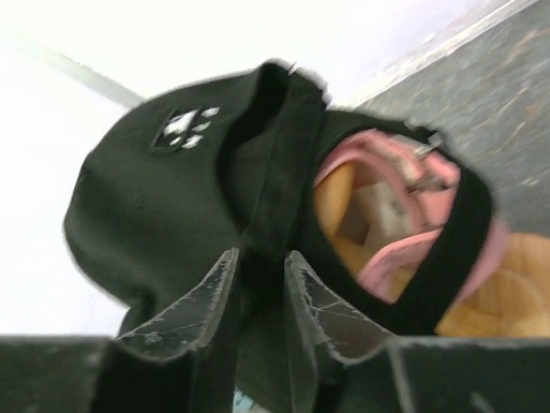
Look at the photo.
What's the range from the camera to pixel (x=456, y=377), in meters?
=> approximately 0.032 meters
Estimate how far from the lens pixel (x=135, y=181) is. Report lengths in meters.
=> approximately 0.204 meters
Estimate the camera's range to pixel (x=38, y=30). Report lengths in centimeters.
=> approximately 80.1 centimeters
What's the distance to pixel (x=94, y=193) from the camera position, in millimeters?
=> approximately 216 millimeters
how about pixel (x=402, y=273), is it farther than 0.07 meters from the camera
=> yes
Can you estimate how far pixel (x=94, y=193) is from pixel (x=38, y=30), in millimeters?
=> approximately 766 millimeters
